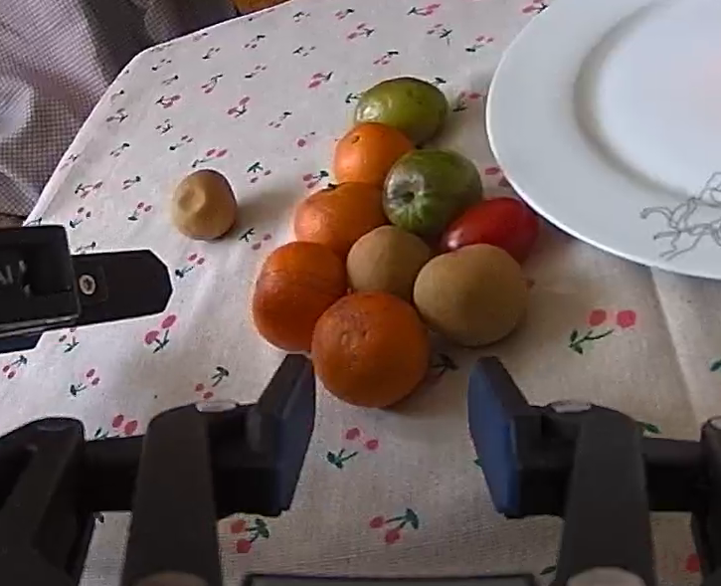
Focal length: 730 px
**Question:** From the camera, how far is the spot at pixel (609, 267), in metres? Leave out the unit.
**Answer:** 0.201

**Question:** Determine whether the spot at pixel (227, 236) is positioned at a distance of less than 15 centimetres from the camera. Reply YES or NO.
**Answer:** NO.

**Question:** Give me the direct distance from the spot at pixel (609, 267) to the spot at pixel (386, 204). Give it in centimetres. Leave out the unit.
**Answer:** 7.2

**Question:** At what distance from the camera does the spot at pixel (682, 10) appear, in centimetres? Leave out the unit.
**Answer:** 26.3

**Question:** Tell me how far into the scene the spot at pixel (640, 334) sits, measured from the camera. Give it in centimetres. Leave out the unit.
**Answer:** 18.1

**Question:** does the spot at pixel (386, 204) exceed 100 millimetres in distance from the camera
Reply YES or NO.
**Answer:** YES.

